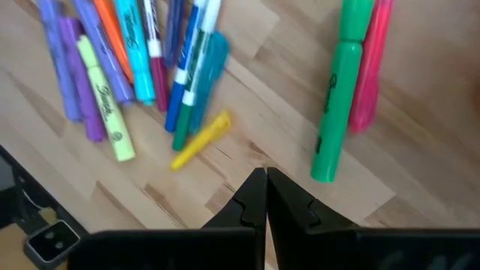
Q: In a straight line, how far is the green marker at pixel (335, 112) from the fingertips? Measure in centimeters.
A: 7.5 cm
